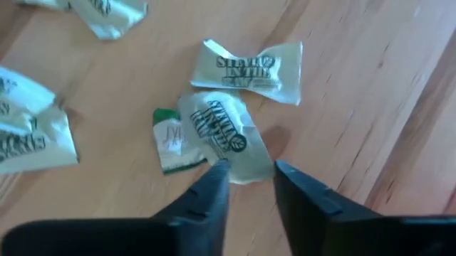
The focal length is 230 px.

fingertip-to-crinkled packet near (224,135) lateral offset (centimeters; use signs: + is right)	-1.4
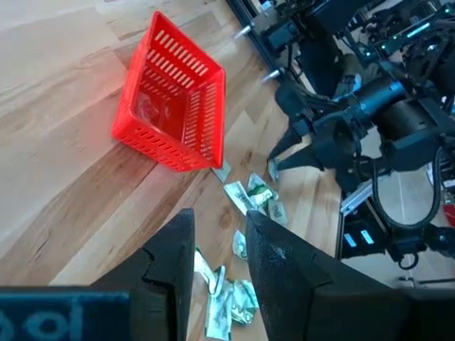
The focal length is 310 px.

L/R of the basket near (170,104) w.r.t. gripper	left
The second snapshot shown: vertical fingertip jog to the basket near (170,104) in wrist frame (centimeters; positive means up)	+0.6
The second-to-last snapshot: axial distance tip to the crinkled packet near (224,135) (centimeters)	0.6
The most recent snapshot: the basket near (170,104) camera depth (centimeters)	37.9
